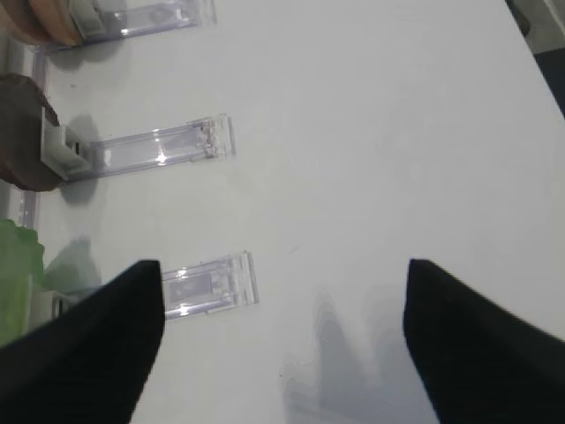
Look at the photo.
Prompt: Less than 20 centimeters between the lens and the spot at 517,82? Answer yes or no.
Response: no

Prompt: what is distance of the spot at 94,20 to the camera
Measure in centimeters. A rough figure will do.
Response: Relative to the camera, the spot at 94,20 sits at a depth of 40 centimeters.

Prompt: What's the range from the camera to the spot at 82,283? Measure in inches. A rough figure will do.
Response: The depth of the spot at 82,283 is 13 inches.

